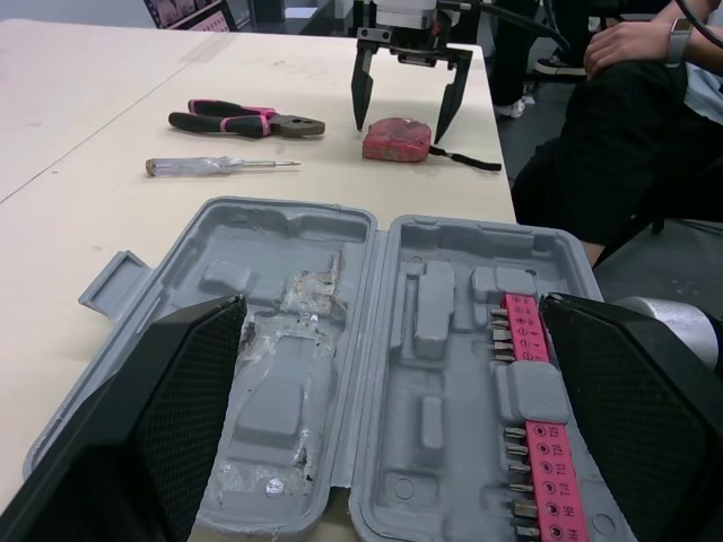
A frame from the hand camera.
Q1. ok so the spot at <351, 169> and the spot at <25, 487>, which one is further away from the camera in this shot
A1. the spot at <351, 169>

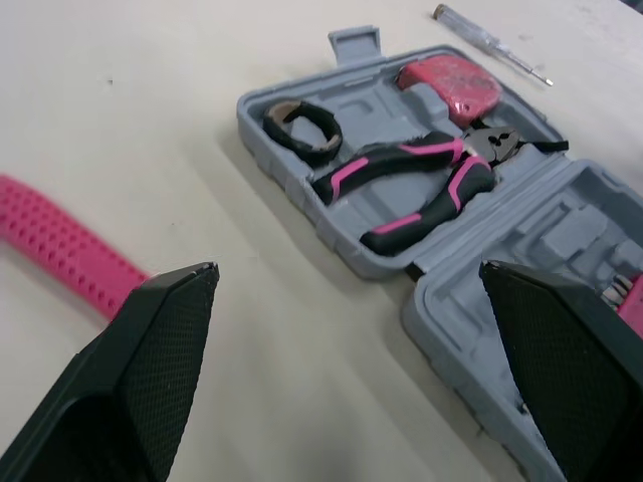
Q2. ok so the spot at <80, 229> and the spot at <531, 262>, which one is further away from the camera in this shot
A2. the spot at <531, 262>

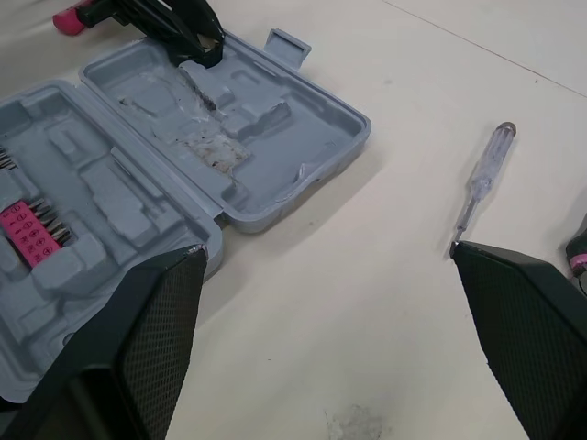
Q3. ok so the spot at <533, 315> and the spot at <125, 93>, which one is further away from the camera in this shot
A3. the spot at <125, 93>

